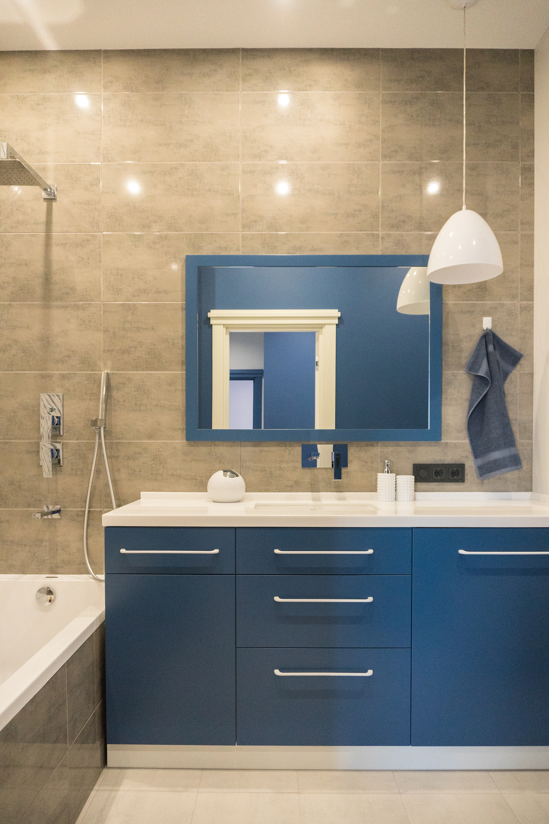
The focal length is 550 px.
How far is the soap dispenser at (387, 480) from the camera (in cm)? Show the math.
Opposite edges: (386, 460), (386, 501)
Physical size ≈ 17.2 cm
Apparent size = 501 − 460 = 41 px
Distance from the camera = focal length × physical size ÷ apparent size = 550 × 17.2 ÷ 41 = 230.7 cm
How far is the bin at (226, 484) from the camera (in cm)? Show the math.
Opposite edges: (207, 486), (245, 486)
Physical size ≈ 15.8 cm
Apparent size = 245 − 207 = 38 px
Distance from the camera = focal length × physical size ÷ apparent size = 550 × 15.8 ÷ 38 = 228.7 cm
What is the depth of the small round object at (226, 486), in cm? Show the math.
Opposite edges: (207, 486), (245, 486)
Physical size ≈ 15.8 cm
Apparent size = 245 − 207 = 38 px
Distance from the camera = focal length × physical size ÷ apparent size = 550 × 15.8 ÷ 38 = 228.7 cm
